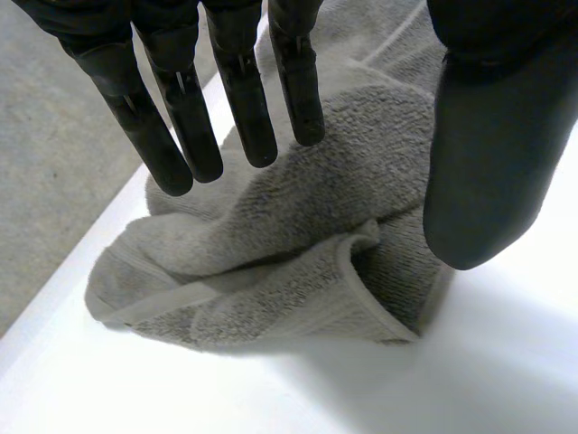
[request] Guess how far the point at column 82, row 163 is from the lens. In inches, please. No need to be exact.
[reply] approx. 25 in
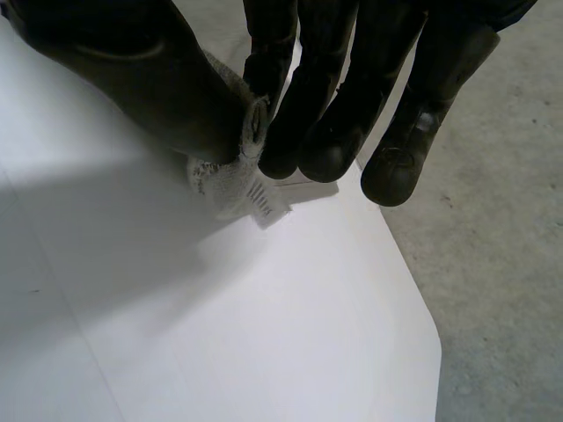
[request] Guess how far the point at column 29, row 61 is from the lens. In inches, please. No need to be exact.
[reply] approx. 8 in
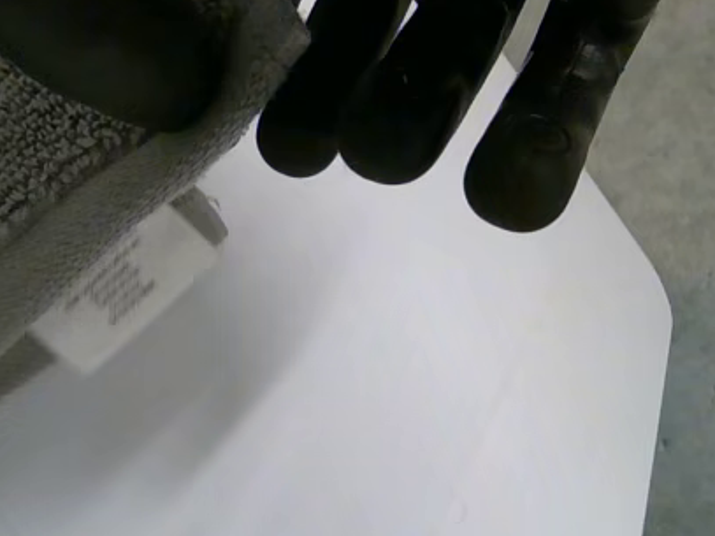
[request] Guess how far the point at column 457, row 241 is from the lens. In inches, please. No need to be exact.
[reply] approx. 16 in
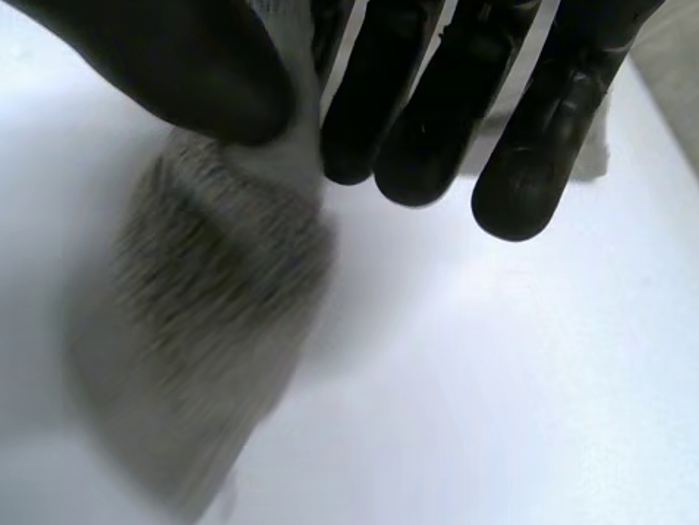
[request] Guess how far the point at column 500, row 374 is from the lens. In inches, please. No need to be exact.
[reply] approx. 9 in
